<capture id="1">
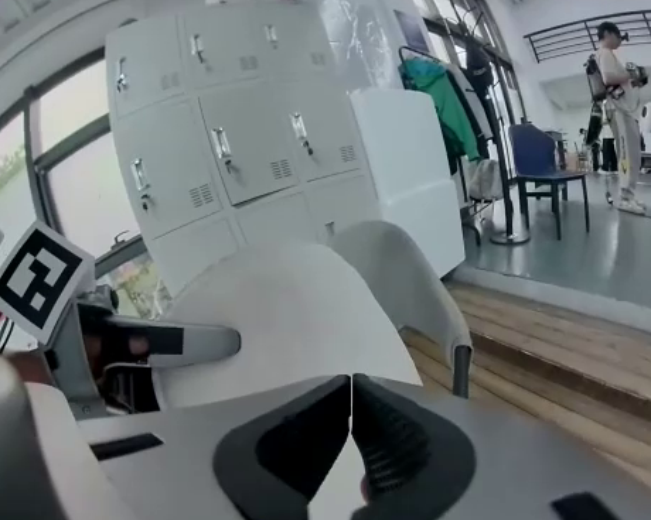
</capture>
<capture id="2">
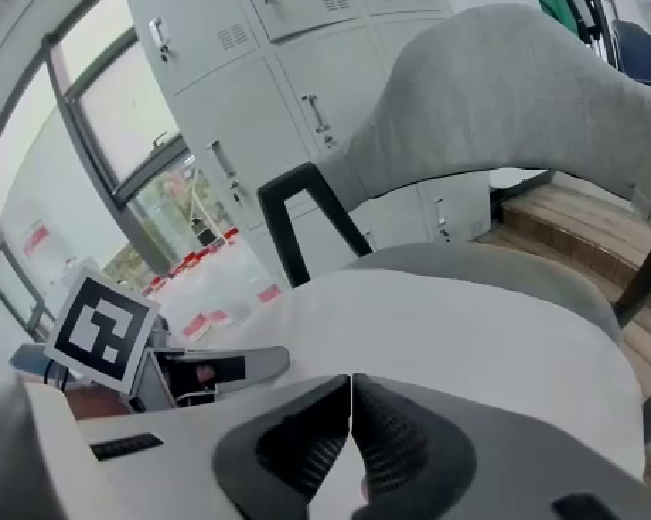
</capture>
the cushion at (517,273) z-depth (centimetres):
21.5
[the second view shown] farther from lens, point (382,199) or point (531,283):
point (382,199)
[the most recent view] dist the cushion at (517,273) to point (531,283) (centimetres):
2.6
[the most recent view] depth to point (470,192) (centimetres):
69.4
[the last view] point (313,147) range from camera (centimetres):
57.6
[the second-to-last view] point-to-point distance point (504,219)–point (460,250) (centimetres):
96.1
